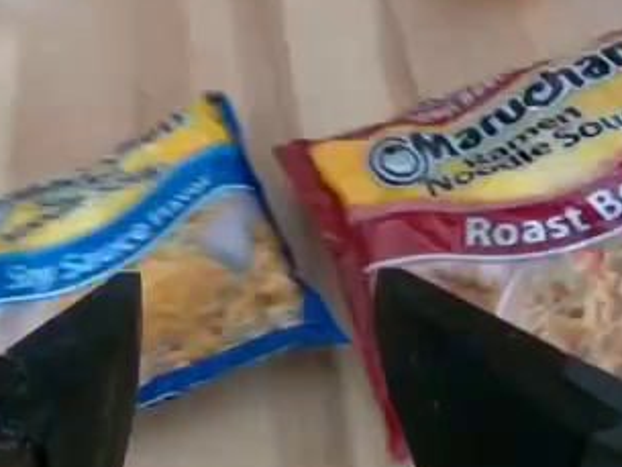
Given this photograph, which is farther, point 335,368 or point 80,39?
point 80,39

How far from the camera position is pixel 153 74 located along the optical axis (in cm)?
29.4

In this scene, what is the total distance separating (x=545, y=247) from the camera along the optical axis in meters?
0.204

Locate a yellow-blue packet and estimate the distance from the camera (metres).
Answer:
(119,249), 0.215 metres

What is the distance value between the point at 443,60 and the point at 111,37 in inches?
6.16

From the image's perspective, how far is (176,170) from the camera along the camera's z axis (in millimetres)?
229

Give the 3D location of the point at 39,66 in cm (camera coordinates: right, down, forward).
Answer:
(-13.6, -8.4, 31.0)

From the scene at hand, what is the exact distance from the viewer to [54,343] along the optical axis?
74 mm

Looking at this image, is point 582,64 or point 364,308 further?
point 582,64

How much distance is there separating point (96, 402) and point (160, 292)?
0.447 ft

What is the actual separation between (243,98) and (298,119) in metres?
0.028

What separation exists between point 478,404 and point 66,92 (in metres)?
0.272

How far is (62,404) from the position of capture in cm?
6.2

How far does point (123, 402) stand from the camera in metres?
0.087

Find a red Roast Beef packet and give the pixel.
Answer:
[567, 200]

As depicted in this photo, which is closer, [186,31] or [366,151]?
[366,151]

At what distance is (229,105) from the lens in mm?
254

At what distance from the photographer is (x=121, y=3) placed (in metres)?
0.318

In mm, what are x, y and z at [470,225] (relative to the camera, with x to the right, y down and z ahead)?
(46, -3, 211)
